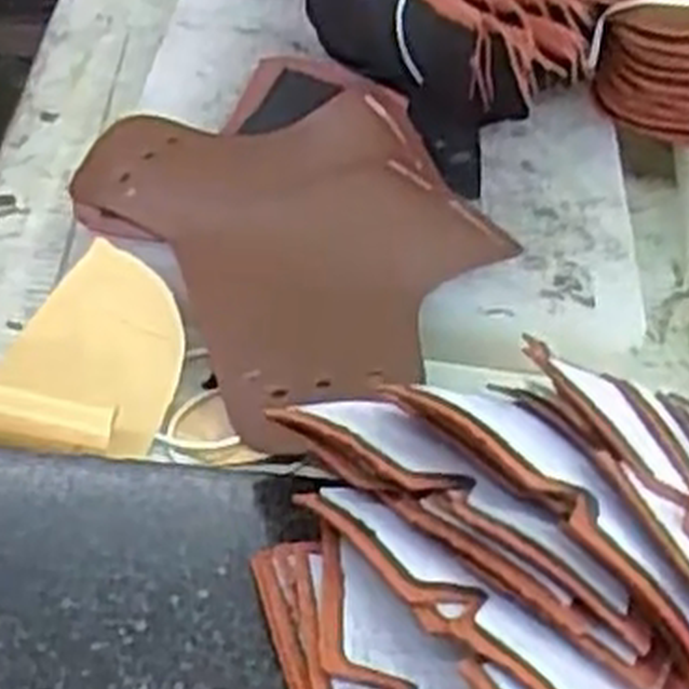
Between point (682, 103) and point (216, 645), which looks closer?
point (216, 645)

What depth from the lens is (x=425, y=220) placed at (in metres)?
0.443

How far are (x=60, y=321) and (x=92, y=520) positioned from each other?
8.6cm

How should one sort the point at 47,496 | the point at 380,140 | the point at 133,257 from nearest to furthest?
the point at 47,496
the point at 133,257
the point at 380,140

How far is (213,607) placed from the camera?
1.037 ft

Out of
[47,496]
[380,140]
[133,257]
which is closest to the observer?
[47,496]

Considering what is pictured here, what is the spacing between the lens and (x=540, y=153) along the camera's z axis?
19.28 inches

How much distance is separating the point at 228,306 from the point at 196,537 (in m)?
0.118

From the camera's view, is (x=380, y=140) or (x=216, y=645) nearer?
(x=216, y=645)

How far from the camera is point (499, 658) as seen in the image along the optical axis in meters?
0.270

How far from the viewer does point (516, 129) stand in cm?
49.3

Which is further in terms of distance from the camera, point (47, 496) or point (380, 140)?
point (380, 140)

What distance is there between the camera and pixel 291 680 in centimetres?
29.7

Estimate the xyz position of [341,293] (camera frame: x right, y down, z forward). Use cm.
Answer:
(-0.1, -1.8, 42.6)

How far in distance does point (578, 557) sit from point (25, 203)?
0.928ft

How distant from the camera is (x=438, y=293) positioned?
416mm

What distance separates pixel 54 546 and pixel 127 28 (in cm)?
32.8

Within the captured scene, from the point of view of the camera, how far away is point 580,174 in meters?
0.480

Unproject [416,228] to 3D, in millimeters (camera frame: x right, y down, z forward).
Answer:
(25, -41, 440)

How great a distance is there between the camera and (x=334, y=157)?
453 millimetres

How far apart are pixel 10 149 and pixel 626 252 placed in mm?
252

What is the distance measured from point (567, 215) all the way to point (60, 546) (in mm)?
232

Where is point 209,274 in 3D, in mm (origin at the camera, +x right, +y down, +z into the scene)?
(-49, -25, 438)
